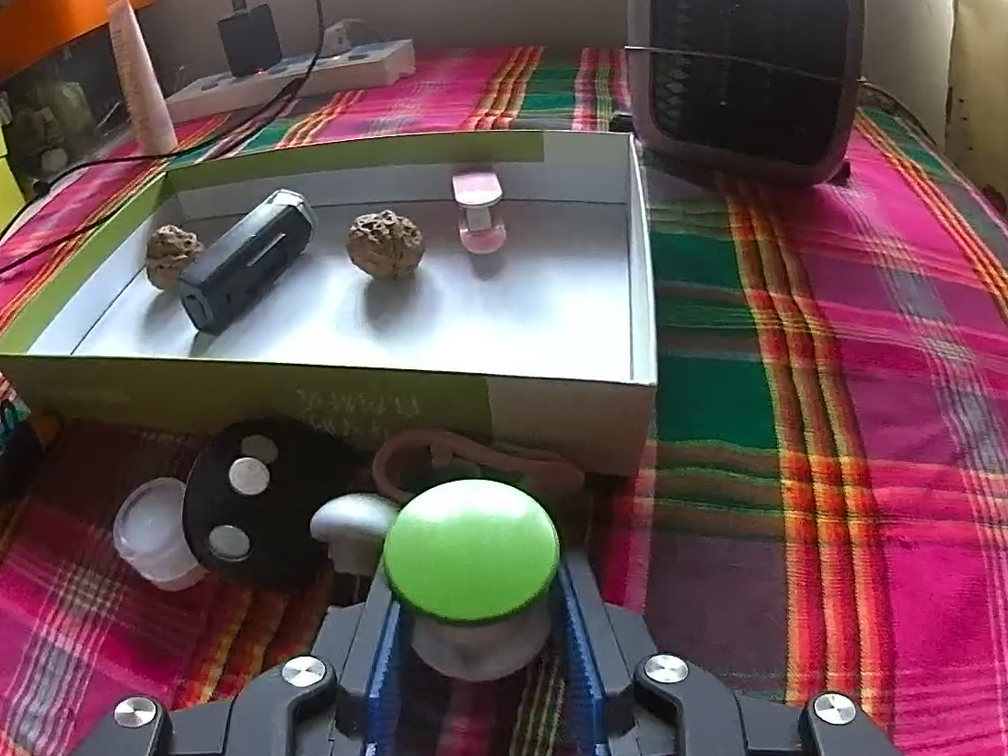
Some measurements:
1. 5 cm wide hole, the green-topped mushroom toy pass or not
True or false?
true
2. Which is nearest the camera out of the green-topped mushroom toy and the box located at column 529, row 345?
green-topped mushroom toy
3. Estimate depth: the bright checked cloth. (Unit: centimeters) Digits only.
13.2
